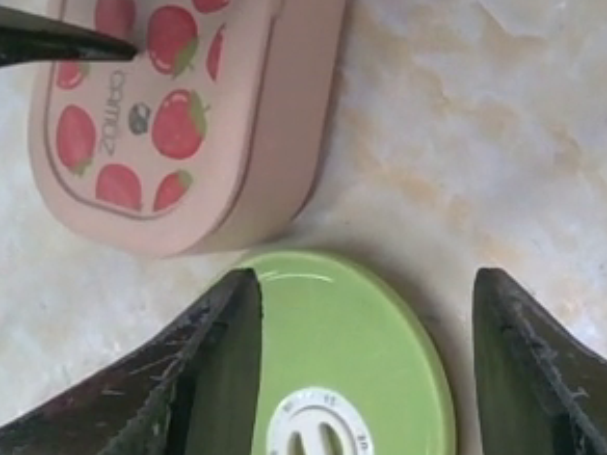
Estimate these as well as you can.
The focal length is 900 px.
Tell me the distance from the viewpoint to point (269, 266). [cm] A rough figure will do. About 31 cm.
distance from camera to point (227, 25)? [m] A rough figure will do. Roughly 0.27 m.
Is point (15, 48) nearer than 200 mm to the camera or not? nope
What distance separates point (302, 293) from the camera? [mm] Somewhere near 306 mm.
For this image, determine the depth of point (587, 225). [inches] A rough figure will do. Maybe 10 in.
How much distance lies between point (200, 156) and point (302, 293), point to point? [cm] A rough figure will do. approx 6 cm
